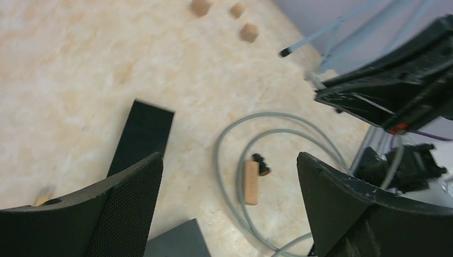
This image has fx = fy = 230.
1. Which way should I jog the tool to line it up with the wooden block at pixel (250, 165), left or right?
right
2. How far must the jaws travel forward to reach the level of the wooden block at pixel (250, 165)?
137 mm
